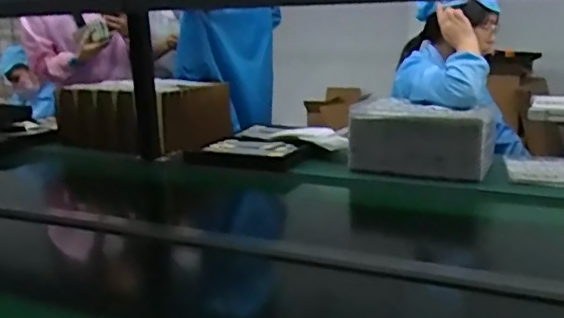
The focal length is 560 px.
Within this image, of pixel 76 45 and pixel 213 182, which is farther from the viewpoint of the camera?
pixel 76 45

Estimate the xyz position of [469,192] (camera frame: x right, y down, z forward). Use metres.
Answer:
(0.444, 0.079, 1.335)

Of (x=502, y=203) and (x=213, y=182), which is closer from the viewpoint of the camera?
(x=502, y=203)

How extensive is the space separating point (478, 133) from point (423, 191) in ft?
0.62

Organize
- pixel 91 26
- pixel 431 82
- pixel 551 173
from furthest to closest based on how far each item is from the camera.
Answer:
pixel 91 26, pixel 431 82, pixel 551 173

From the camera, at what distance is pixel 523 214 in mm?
1364

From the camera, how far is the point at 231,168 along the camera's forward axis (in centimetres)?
165.0

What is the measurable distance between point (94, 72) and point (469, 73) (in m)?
1.70

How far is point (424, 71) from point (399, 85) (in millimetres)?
124

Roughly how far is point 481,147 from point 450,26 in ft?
1.83

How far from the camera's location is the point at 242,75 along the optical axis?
207.1 cm

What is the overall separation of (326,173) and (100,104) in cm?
92.5

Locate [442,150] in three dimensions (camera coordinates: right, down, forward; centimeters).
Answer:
(38.5, -2.0, 135.4)

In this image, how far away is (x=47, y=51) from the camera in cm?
244.0

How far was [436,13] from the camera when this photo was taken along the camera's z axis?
5.735 feet

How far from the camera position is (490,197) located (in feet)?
4.41

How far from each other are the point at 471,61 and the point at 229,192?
0.80 metres

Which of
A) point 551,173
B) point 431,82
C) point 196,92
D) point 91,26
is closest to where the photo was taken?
point 551,173

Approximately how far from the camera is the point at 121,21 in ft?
7.67

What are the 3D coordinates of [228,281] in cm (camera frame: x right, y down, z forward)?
(-17.9, 41.1, 189.2)

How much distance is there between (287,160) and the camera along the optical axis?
1550mm

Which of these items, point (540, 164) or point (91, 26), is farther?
point (91, 26)

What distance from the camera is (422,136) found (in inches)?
53.61
